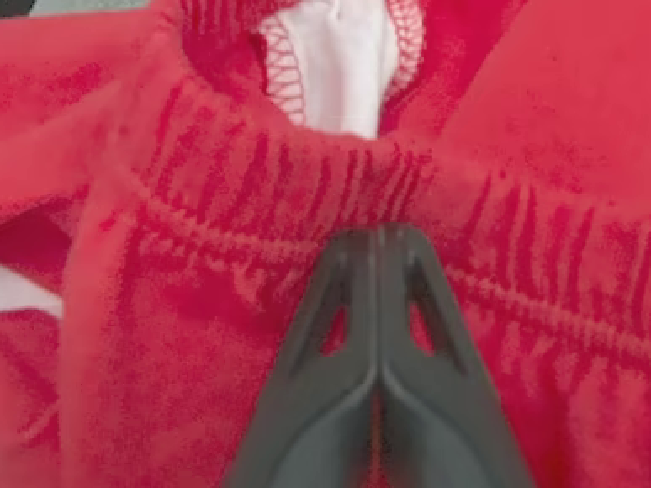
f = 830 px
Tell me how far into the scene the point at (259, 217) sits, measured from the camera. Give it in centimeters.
around 12.2 cm
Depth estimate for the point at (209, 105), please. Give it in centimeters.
around 12.2 cm
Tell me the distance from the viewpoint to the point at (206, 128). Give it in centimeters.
around 12.2 cm
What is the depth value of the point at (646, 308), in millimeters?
around 115 mm
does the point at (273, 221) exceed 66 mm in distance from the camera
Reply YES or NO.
YES
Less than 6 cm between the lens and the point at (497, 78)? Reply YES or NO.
NO
